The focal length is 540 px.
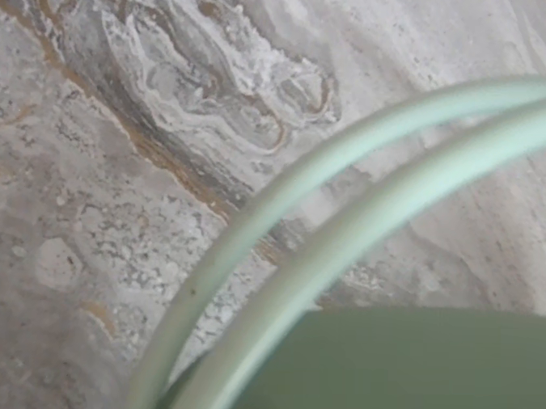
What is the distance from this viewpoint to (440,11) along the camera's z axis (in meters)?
0.24

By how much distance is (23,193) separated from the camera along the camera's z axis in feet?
0.35

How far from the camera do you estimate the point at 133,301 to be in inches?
4.66

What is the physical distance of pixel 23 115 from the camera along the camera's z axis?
0.11m

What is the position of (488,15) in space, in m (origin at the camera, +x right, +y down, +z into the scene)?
(0.086, -0.075, 0.271)

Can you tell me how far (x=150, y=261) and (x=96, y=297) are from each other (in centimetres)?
1.6

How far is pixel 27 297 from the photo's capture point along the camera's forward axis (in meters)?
0.10

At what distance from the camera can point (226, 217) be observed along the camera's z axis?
0.468ft

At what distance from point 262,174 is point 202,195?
2.2cm

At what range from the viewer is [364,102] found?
0.20 m

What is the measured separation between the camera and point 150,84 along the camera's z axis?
136mm

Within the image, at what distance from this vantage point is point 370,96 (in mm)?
198

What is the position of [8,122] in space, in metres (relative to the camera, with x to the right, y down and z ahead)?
(-0.056, -0.017, 0.107)

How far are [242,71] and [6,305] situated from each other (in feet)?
0.30

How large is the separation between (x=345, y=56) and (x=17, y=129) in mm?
119

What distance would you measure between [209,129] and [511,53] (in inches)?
7.06

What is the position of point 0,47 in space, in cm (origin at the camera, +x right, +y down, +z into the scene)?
(-6.0, -3.3, 10.9)
